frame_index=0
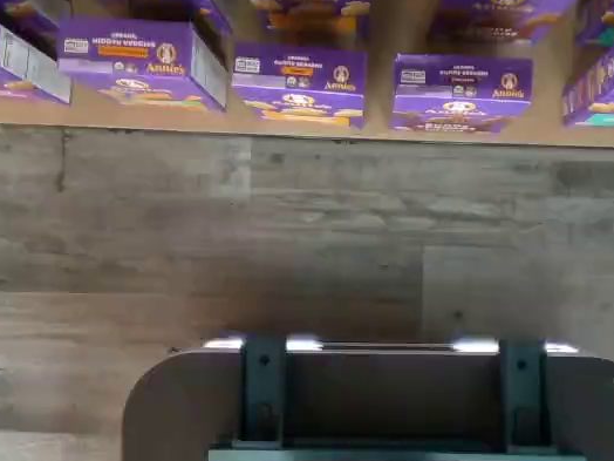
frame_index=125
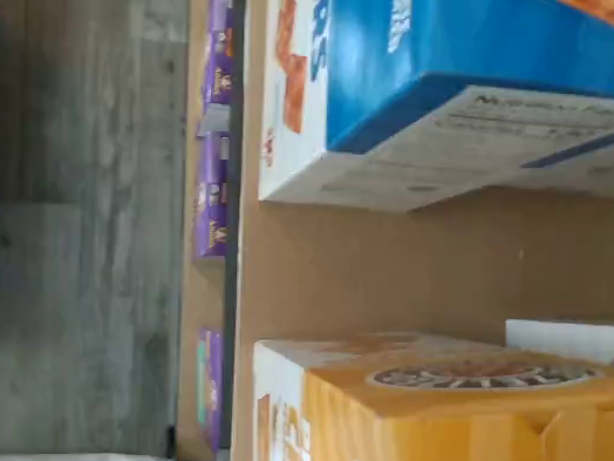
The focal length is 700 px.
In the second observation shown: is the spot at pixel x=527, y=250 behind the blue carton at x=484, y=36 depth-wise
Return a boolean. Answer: true
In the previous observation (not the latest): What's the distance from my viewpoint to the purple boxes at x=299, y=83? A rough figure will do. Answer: 741 mm
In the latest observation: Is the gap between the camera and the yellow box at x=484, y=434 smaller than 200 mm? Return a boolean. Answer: true
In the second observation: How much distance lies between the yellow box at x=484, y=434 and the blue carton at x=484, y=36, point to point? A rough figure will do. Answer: 72 mm
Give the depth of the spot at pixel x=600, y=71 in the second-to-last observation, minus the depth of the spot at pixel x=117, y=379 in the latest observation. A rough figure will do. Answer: -248 mm
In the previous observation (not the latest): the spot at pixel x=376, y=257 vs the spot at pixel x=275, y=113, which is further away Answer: the spot at pixel x=376, y=257
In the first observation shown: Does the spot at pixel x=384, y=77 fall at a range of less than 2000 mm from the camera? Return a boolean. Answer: true
